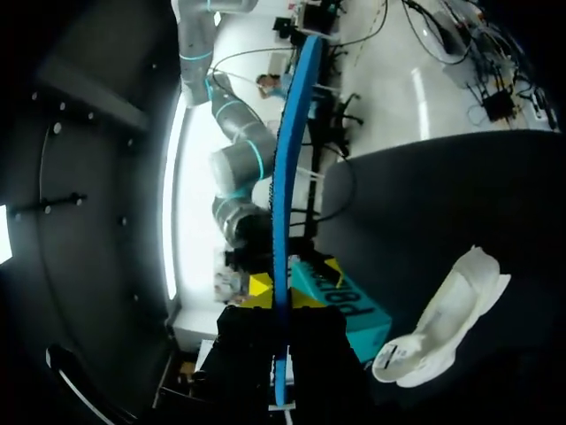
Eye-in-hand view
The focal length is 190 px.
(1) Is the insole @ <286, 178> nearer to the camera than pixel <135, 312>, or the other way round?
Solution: The insole @ <286, 178>
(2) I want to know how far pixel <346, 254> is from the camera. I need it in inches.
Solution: 23.9 in
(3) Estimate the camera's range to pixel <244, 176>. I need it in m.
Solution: 0.378 m
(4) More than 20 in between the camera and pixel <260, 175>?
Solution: No
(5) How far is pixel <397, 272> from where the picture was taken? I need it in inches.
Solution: 13.9 in
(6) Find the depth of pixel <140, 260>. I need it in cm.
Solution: 254.4 cm
